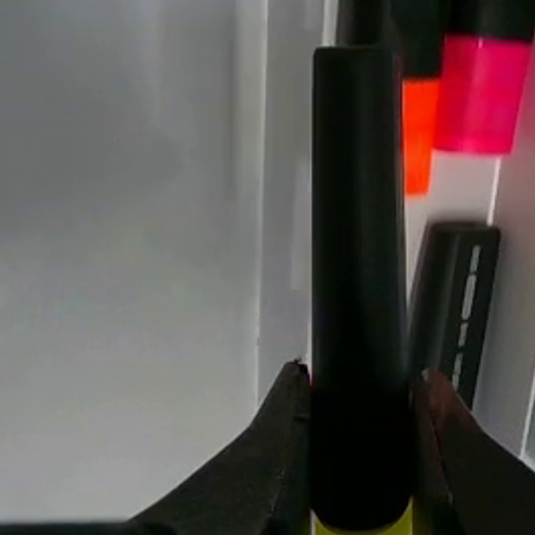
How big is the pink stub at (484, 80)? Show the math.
Actual size ≈ 3.2 cm
Edge pixels: (476, 154), (489, 38)
Size in the image = √((489 - 476)² + (154 - 38)²) = 117 px
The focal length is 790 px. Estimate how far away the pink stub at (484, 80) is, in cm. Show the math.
Distance = focal length × actual size / size in the image = 790 × 3.2 / 117 = 21.6 cm
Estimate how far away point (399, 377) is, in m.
0.123
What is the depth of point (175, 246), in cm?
20.7
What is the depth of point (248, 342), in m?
0.229
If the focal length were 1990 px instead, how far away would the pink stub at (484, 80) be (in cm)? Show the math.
Distance = focal length × actual size / size in the image = 1990 × 3.2 / 117 = 54.4 cm
